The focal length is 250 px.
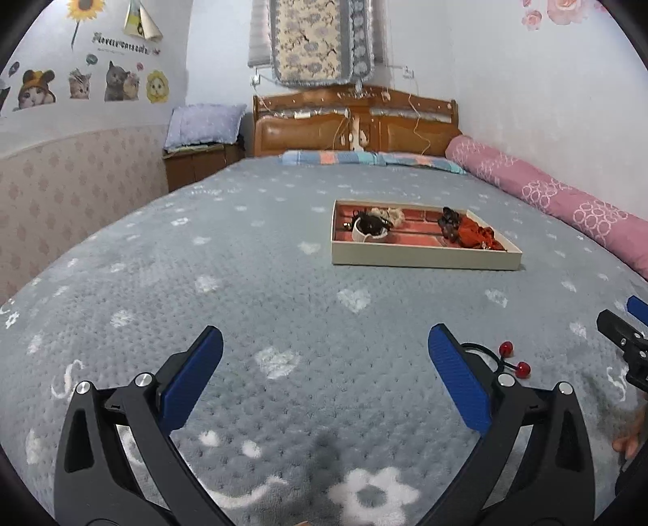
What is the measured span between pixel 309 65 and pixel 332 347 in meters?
2.178

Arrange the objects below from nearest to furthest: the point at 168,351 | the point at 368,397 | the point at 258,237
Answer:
the point at 368,397, the point at 168,351, the point at 258,237

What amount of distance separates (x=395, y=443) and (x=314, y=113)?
2151 mm

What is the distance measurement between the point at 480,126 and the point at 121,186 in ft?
8.675

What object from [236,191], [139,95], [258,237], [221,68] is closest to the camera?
[258,237]

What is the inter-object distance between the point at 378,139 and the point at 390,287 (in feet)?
6.069

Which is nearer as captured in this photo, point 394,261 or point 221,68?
point 394,261

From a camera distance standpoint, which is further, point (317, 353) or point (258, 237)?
point (258, 237)

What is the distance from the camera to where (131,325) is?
0.213 metres

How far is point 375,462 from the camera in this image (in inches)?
4.61

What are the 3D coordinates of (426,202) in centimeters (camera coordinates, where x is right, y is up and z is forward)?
(30.8, 16.7, 70.3)

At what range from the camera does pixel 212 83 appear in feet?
5.687

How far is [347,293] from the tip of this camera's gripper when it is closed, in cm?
17.3

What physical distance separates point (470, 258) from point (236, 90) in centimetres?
231.8

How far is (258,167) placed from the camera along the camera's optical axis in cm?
137.8

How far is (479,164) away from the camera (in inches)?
52.24

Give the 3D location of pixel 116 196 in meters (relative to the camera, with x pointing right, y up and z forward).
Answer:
(-1.355, 0.404, 1.182)

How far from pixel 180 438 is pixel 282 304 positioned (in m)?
0.183

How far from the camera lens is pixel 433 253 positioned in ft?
1.110

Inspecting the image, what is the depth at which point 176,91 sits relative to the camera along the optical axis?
1.604 meters

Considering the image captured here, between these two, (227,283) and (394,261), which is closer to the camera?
(227,283)

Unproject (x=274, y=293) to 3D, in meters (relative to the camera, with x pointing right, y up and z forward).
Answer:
(-0.059, -0.043, 0.294)

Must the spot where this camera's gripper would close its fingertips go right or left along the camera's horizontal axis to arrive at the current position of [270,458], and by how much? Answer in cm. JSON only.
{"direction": "left", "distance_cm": 3.4}

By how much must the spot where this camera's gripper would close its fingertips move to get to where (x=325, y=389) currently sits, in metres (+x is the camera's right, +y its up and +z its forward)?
(0.001, -0.069, 0.048)

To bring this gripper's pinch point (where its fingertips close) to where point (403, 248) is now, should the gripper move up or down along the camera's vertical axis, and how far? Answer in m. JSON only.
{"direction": "up", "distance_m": 0.048}

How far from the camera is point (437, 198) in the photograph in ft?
2.537

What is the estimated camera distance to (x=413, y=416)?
14.9 centimetres
